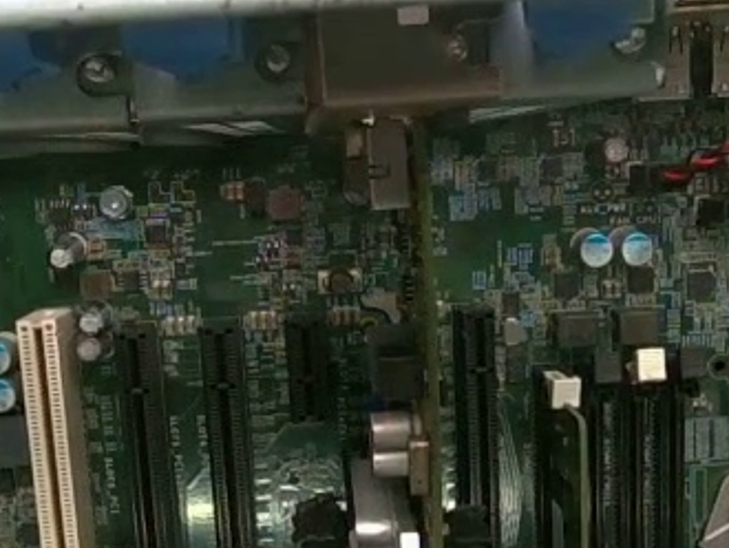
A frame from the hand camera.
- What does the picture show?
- It shows the inside of a computer, with a green circuit board, expansion slots and a metal case edge along the top.
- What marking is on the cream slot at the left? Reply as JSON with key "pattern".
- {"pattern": "rows of small dark holes"}
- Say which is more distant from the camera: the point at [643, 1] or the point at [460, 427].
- The point at [460, 427] is the farther one.
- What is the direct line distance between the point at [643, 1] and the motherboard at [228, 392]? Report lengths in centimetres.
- Approximately 14.2 cm.
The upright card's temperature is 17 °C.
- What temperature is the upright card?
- 17 °C
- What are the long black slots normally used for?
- They are used for plugging expansion cards into the board.
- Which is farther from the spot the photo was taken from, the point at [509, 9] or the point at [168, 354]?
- The point at [168, 354] is further.
